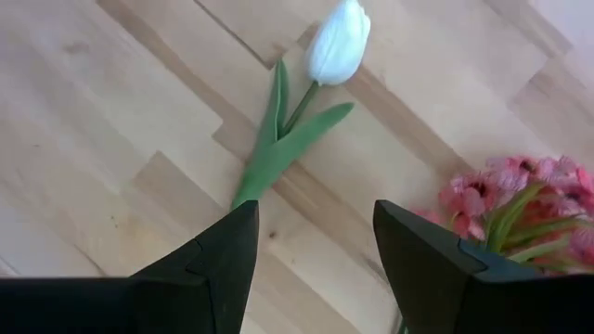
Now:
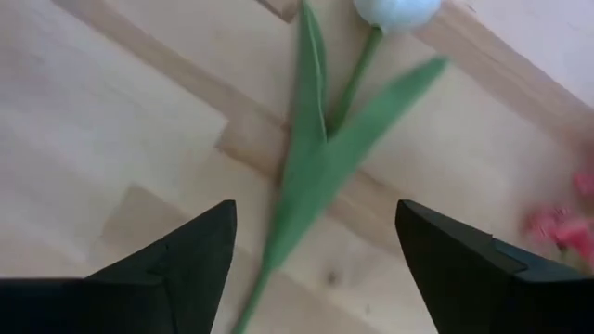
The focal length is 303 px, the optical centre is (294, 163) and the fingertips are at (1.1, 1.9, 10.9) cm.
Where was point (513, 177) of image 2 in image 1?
[398, 184]
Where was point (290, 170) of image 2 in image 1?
[254, 157]
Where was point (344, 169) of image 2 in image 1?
[287, 160]
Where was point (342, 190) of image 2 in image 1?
[284, 174]
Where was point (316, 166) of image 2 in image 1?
[270, 156]
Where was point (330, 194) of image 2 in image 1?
[276, 175]
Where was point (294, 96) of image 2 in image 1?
[265, 113]
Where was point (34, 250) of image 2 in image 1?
[90, 182]
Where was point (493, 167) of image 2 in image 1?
[385, 175]
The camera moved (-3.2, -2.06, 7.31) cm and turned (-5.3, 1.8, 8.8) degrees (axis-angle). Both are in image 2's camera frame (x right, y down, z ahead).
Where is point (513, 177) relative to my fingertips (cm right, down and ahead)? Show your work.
In image 1: (398, 184)
Lens distortion: small
Corrected for the turn = (398, 184) rotated by (5.3, -1.8, -8.8) degrees = (387, 141)
Shift in x = 387 - 513 = -126 px
Pixels from centre = 387 - 294 = 93 px
Depth = (focal length * move right - pixels from centre * move ahead) / shift = (303 * (-3.2) - 93 * 7.31) / (-126) = (-969.6 - 679.83) / (-126) = -1649.43 / (-126) = 13.1 cm
Right of the camera = (x - centre x) * depth / focal length = (513 - 294) * 13.1 / 303 = 9.5 cm
Down from the camera = (y - centre y) * depth / focal length = (177 - 163) * 13.1 / 303 = 0.6 cm
Offset = (right, down, depth) - fingertips = (9.5, 0.6, 13.1) - (1.1, 1.9, 10.9) = (8.4, -1.3, 2.2) cm
Between the fingers? no
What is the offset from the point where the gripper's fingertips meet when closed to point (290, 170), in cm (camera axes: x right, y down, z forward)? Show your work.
In image 1: (254, 157)
Lens distortion: small
Corrected for the turn = (254, 157) rotated by (5.3, -1.8, -8.8) degrees = (241, 136)
Shift in x = 241 - 290 = -49 px
Pixels from centre = 241 - 294 = -53 px
Depth = (focal length * move right - pixels from centre * move ahead) / shift = (303 * (-3.2) - (-53) * 7.31) / (-49) = (-969.6 - (-387.43)) / (-49) = -582.17 / (-49) = 11.9 cm
Right of the camera = (x - centre x) * depth / focal length = (290 - 294) * 11.9 / 303 = -0.2 cm
Down from the camera = (y - centre y) * depth / focal length = (170 - 163) * 11.9 / 303 = 0.3 cm
Offset = (right, down, depth) - fingertips = (-0.2, 0.3, 11.9) - (1.1, 1.9, 10.9) = (-1.3, -1.6, 1.0) cm
Between the fingers? maybe
